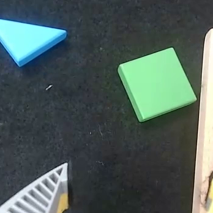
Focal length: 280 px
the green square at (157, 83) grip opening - 4 cm
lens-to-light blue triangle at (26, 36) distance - 16 cm
